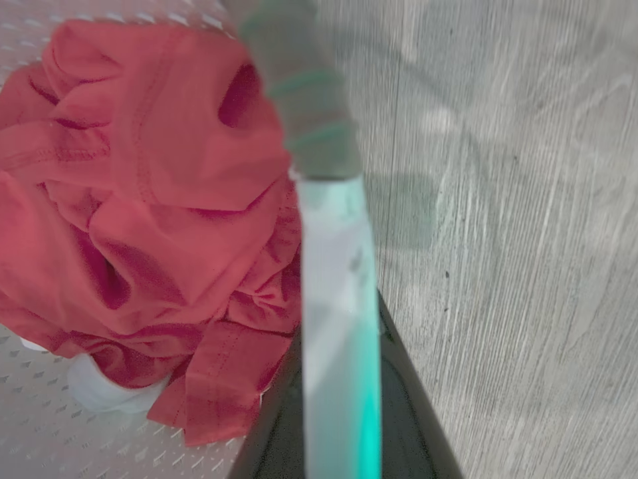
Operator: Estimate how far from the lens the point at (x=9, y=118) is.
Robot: Approx. 174mm
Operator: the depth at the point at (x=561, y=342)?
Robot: Approx. 205mm
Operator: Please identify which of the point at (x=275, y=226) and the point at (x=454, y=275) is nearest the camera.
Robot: The point at (x=275, y=226)
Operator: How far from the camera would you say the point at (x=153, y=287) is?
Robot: Approx. 173mm
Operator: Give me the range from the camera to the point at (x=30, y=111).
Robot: Approx. 172mm
